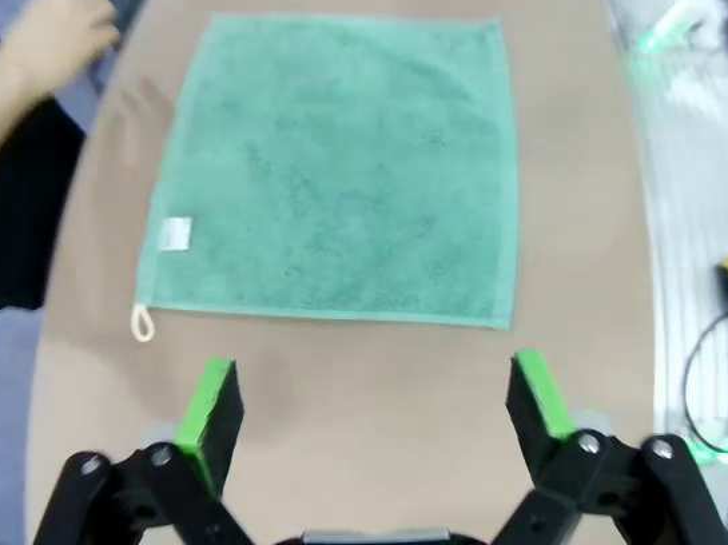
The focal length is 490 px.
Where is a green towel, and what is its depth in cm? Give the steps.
Position in the image: (342, 164)
Edge pixels: (161, 163), (517, 176)
Span in pixels = √((517 - 161)² + (176 - 163)²) = 356 px
True span ≈ 35.2 cm
Distance from the camera = focal length × true span / span in pixels = 490 × 35.2 / 356 = 48.4 cm
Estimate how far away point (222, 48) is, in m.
0.501
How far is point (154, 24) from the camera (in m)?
0.520
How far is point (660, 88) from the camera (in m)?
0.666
